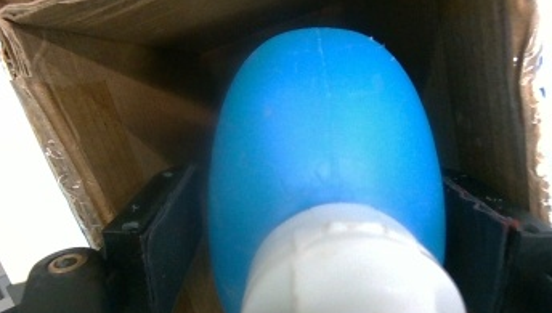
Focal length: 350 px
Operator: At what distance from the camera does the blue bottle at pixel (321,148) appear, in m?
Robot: approximately 0.07 m
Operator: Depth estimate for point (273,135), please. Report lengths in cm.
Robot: approximately 8 cm
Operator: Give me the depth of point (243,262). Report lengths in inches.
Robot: approximately 3 in
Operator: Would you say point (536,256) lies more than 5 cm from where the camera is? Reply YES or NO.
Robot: YES
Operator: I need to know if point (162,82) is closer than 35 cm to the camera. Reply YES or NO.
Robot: YES
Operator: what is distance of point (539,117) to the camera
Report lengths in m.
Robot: approximately 0.07 m
